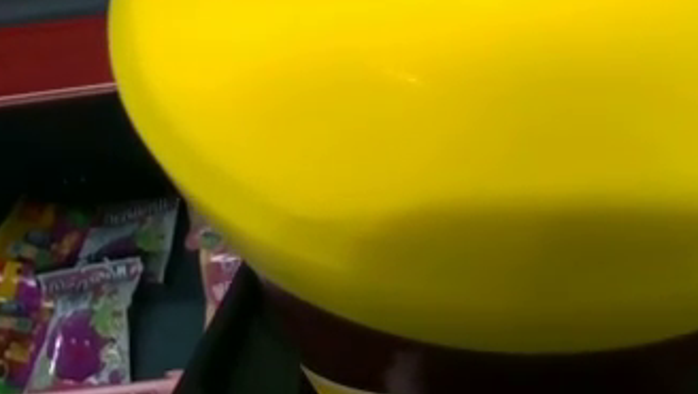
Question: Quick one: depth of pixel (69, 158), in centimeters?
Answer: I'd say 86.2 cm.

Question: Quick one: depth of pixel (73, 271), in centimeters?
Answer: I'd say 75.9 cm.

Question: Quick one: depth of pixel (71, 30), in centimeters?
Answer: I'd say 37.7 cm.

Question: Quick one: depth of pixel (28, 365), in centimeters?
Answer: I'd say 71.7 cm.

